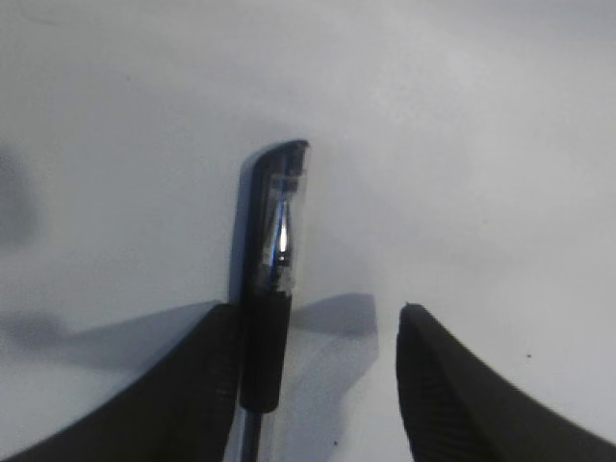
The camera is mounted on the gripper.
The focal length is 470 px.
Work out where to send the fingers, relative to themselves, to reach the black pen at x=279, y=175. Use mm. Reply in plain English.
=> From the current fingertip position, the black pen at x=279, y=175 is reached by moving 9 mm to the left, 42 mm up and 3 mm forward.
